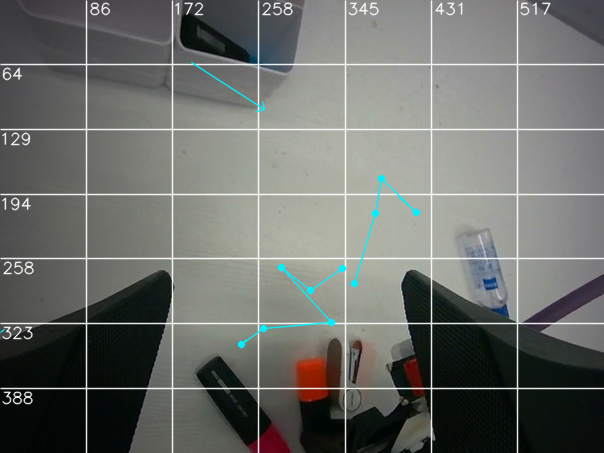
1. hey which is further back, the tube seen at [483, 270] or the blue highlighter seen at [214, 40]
the tube
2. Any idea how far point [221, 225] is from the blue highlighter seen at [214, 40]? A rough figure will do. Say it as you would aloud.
fifteen centimetres
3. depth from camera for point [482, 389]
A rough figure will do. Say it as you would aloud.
nine centimetres
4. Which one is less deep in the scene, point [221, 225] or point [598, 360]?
point [598, 360]
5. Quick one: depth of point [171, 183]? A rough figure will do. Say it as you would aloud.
thirty-three centimetres
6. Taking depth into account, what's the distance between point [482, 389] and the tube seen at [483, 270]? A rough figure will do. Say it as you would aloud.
thirty-eight centimetres
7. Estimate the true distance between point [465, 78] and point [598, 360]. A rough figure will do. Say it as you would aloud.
fifty-two centimetres
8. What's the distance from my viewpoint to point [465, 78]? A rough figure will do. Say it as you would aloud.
fifty centimetres
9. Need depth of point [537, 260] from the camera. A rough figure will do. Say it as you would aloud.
fifty-one centimetres
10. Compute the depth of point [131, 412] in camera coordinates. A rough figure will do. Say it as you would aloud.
twelve centimetres
